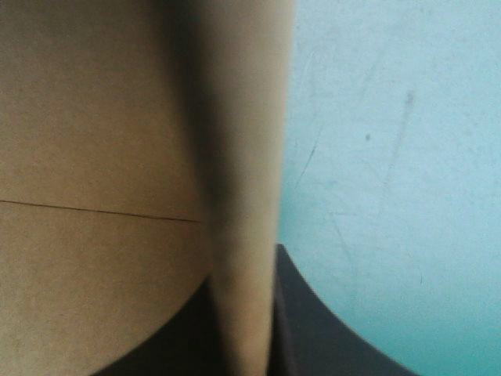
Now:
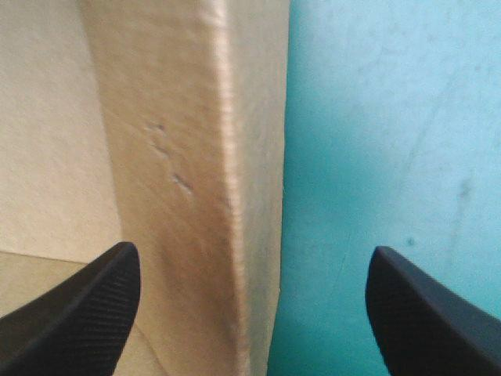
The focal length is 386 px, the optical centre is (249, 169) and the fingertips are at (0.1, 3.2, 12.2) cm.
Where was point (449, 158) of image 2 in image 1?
[399, 74]
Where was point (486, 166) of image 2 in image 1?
[426, 82]
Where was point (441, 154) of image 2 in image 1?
[394, 69]
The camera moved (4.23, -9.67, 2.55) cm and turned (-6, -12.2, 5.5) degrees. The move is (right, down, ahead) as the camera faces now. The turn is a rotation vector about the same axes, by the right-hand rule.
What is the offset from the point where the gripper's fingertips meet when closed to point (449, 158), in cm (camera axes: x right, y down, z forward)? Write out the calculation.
Same point in image 1: (399, 74)
Lens distortion: small
Without the rotation = (399, 74) rotated by (6, 12.2, -5.5) degrees = (498, -5)
Shift in y = -5 - 158 = -163 px
Pixels from centre = -5 - 169 = -174 px
Depth = (focal length × move down - pixels from centre × move ahead) / shift = (386 × (-9.67) - (-174) × 2.55) / (-163) = (-3732.62 - (-443.7)) / (-163) = -3288.92 / (-163) = 20.2 cm
Right of the camera = (x - centre x) × depth / focal length = (449 - 249) × 20.2 / 386 = 10.5 cm
Down from the camera = (y - centre y) × depth / focal length = (158 - 169) × 20.2 / 386 = -0.6 cm
Offset = (right, down, depth) - fingertips = (10.5, -0.6, 20.2) - (0.1, 3.2, 12.2) = (10.4, -3.8, 8.0) cm
Would closing now pinch that exact spot? no
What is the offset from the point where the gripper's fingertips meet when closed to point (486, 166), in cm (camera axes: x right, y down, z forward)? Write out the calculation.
Same point in image 1: (426, 82)
Lens distortion: small
Without the rotation = (426, 82) rotated by (6, 12.2, -5.5) degrees = (533, -1)
Shift in y = -1 - 166 = -167 px
Pixels from centre = -1 - 169 = -170 px
Depth = (focal length × move down - pixels from centre × move ahead) / shift = (386 × (-9.67) - (-170) × 2.55) / (-167) = (-3732.62 - (-433.5)) / (-167) = -3299.12 / (-167) = 19.8 cm
Right of the camera ≈ 12.0 cm
Down from the camera ≈ -0.2 cm
Offset = (right, down, depth) - fingertips = (12.0, -0.2, 19.8) - (0.1, 3.2, 12.2) = (11.9, -3.4, 7.6) cm
Would closing now pinch that exact spot? no
